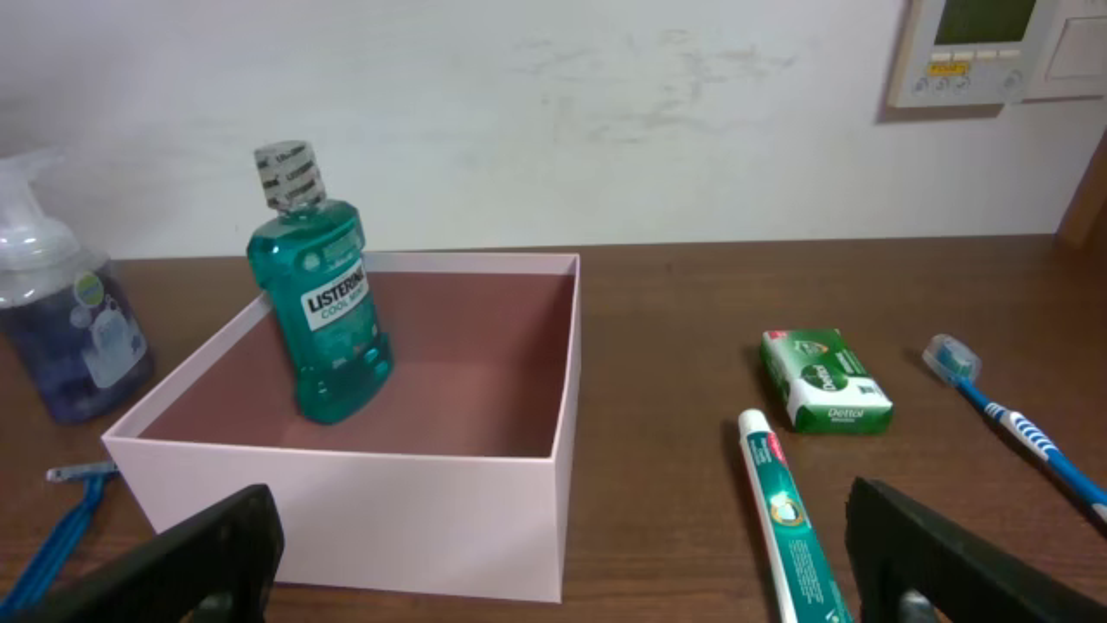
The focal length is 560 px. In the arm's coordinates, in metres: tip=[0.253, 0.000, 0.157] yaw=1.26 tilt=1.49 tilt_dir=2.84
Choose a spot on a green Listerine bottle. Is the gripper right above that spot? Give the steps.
Green Listerine bottle: pixel (305, 244)
Going straight down, the gripper lands: below the image
Gap right in the image ≈ -0.141 m
Gap up in the image ≈ 0.226 m
Image right, in the arm's axes = (cos(yaw), sin(yaw)) = (cos(1.26), sin(1.26)) = (0.306, 0.952)
Image up, in the arm's axes = (-sin(yaw), cos(yaw)) = (-0.952, 0.306)
Move = gap right × image right + gap up × image up = -0.141 × (0.306, 0.952) + 0.226 × (-0.952, 0.306) = (-0.258, -0.065) m
New position = tip + move = (0.253, 0.000) + (-0.258, -0.065) = (-0.005, -0.065) m
Distance to move = √((-0.258)² + (-0.065)²) = 0.266 m
Lined up (within 0.02 m)? 0.266 ≥ 0.02, so no
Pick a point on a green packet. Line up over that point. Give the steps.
Green packet: pixel (836, 400)
Going straight down, the gripper lands: below the image
Gap right in the image ≈ 0.169 m
Gap up in the image ≈ 0.206 m
Image right, in the arm's axes = (cos(yaw), sin(yaw)) = (cos(1.26), sin(1.26)) = (0.306, 0.952)
Image up, in the arm's axes = (-sin(yaw), cos(yaw)) = (-0.952, 0.306)
Move = gap right × image right + gap up × image up = 0.169 × (0.306, 0.952) + 0.206 × (-0.952, 0.306) = (-0.144, 0.224) m
New position = tip + move = (0.253, 0.000) + (-0.144, 0.224) = (0.109, 0.224) m
Distance to move = √((-0.144)² + 0.224²) = 0.266 m
Lined up already (within 0.02 m)? 0.266 ≥ 0.02, so no
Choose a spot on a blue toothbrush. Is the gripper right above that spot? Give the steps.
Blue toothbrush: pixel (952, 360)
Going straight down, the gripper lands: below the image
Gap right in the image ≈ 0.276 m
Gap up in the image ≈ 0.260 m
Image right, in the arm's axes = (cos(yaw), sin(yaw)) = (cos(1.26), sin(1.26)) = (0.306, 0.952)
Image up, in the arm's axes = (-sin(yaw), cos(yaw)) = (-0.952, 0.306)
Move = gap right × image right + gap up × image up = 0.276 × (0.306, 0.952) + 0.260 × (-0.952, 0.306) = (-0.163, 0.342) m
New position = tip + move = (0.253, 0.000) + (-0.163, 0.342) = (0.090, 0.342) m
Distance to move = √((-0.163)² + 0.342²) = 0.379 m
Lined up (within 0.02 m)? 0.379 ≥ 0.02, so no
